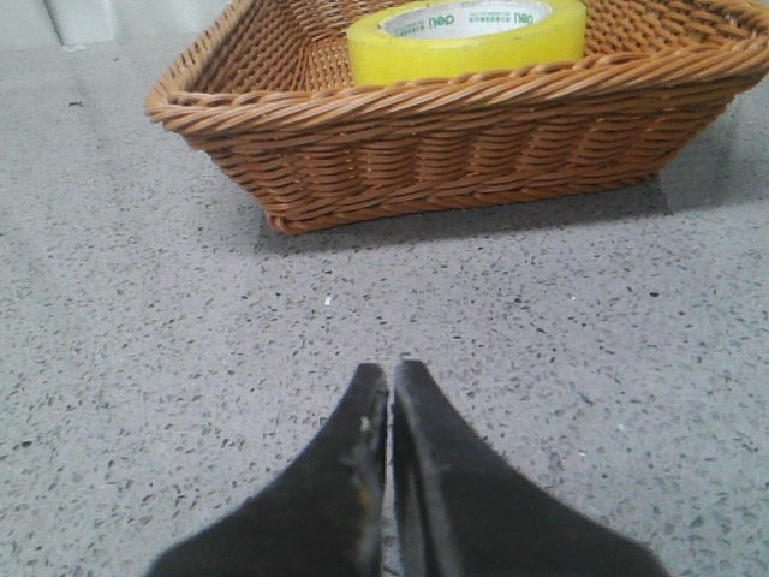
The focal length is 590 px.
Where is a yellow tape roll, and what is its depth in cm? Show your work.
Location: (506, 33)
Edges: (348, 48), (584, 22)
Apparent size = √((584 − 348)² + (48 − 22)²) = 237 px
Real size ≈ 10.3 cm
Depth = focal length × real size / apparent size = 590 × 10.3 / 237 = 25.6 cm
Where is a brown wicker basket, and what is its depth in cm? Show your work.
Location: (329, 153)
Edges: (149, 116), (716, 116)
Apparent size = 716 − 149 = 567 px
Real size ≈ 20.7 cm
Depth = focal length × real size / apparent size = 590 × 20.7 / 567 = 21.5 cm
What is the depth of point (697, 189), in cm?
25.4
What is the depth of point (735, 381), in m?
0.169
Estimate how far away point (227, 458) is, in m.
0.168
